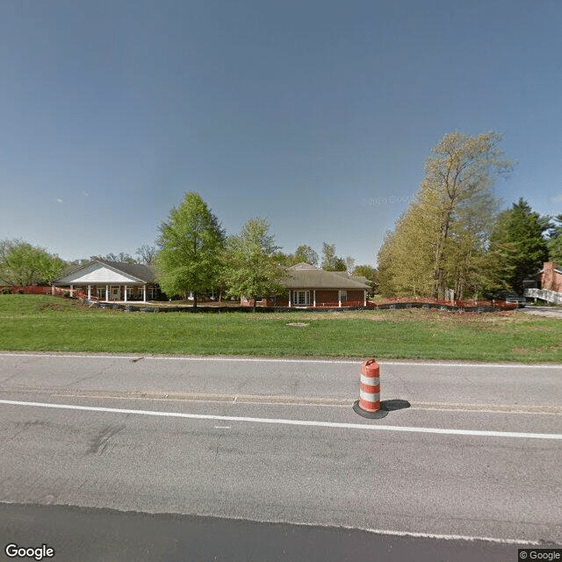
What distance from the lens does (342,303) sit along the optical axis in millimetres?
33250

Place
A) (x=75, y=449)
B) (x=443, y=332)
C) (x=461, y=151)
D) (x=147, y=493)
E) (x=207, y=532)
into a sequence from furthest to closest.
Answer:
(x=461, y=151), (x=443, y=332), (x=75, y=449), (x=147, y=493), (x=207, y=532)

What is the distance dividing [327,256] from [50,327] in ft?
196

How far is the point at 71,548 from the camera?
2.48m

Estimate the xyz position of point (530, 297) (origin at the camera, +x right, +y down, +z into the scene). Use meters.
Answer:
(35.75, 2.32, 38.25)

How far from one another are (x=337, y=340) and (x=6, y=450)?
9584 millimetres

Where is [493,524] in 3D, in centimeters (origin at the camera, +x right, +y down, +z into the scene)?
(213, 245, 269)

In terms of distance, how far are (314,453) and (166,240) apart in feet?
78.5

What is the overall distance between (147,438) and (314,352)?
5539mm

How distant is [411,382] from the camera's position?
6.31 meters

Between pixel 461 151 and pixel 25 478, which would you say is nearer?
pixel 25 478

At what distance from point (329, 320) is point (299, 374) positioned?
453 inches

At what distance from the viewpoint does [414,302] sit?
81.9 feet

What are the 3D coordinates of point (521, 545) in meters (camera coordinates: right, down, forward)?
(2.24, 2.47, 2.49)

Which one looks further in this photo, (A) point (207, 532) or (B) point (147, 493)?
(B) point (147, 493)

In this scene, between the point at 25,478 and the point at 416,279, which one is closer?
the point at 25,478

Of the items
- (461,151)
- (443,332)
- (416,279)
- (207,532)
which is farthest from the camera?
(416,279)

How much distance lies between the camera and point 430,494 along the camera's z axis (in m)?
3.06

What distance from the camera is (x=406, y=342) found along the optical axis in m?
10.9

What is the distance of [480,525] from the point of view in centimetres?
268

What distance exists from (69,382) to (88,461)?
3772mm

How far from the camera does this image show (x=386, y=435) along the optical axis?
4207 mm

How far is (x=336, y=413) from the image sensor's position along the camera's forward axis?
193 inches
